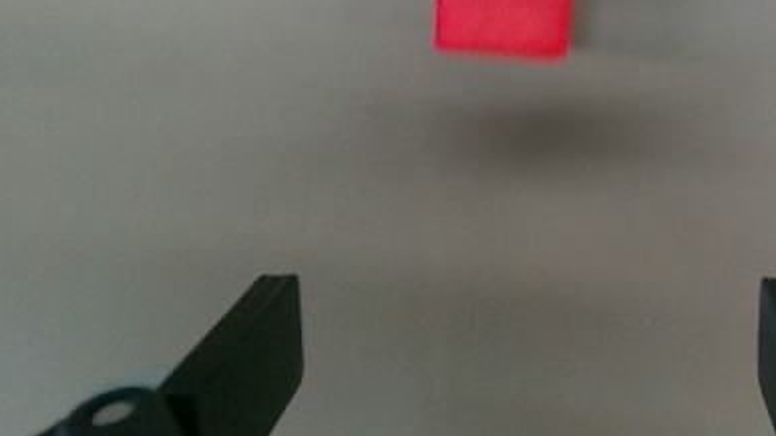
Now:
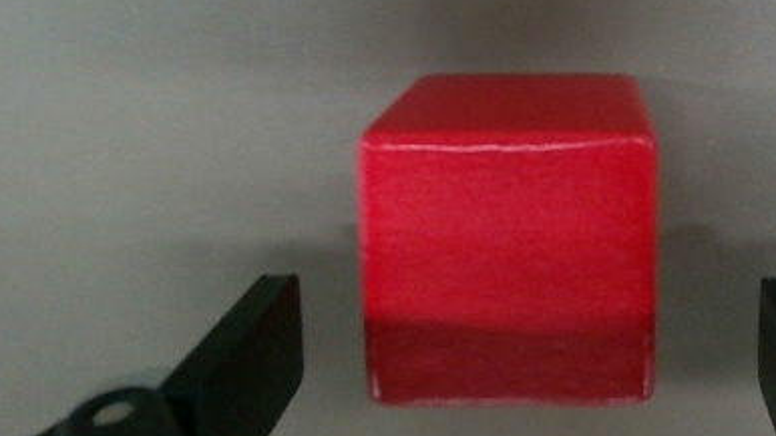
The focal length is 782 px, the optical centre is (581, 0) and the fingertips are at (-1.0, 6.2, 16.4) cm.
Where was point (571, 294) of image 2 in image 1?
[532, 2]
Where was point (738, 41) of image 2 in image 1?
out of view
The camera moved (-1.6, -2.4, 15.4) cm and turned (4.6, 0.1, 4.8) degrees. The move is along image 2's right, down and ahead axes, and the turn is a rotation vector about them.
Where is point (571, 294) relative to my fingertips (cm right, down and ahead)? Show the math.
Same point in image 1: (532, 2)
Lens distortion: small
Corrected for the turn = (532, 2) rotated by (-4.6, -0.1, -4.8) degrees = (533, 69)
Disparity in y = 69 − 294 = -225 px
Pixels from centre = 69 − 0 = 69 px
Depth = (focal length × move down − pixels from centre × move ahead) / disparity = (782 × (-2.4) − 69 × 15.4) / (-225) = (-1876.8 − 1062.6) / (-225) = -2939.4 / (-225) = 13.1 cm
Right of the camera = (x − centre x) × depth / focal length = (571 − 581) × 13.1 / 782 = -0.2 cm
Down from the camera = (y − centre y) × depth / focal length = (294 − 0) × 13.1 / 782 = 4.9 cm
Offset = (right, down, depth) − fingertips = (-0.2, 4.9, 13.1) − (-1.0, 6.2, 16.4) = (0.8, -1.3, -3.3) cm
If I closed now, would that point be between the fingertips? maybe
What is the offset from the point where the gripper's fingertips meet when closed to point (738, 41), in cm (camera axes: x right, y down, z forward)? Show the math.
Same point in image 1: out of view, so can't triangulate
Estimated depth ≈ 17.6 cm
Right of the camera = (x − centre x) × depth / focal length = (738 − 581) × 17.6 / 782 = 3.5 cm
Down from the camera = (y − centre y) × depth / focal length = (41 − 0) × 17.6 / 782 = 0.9 cm
Offset = (right, down, depth) − fingertips = (3.5, 0.9, 17.6) − (-1.0, 6.2, 16.4) = (4.5, -5.3, 1.2) cm
If I closed now, would that point be between the fingertips? no
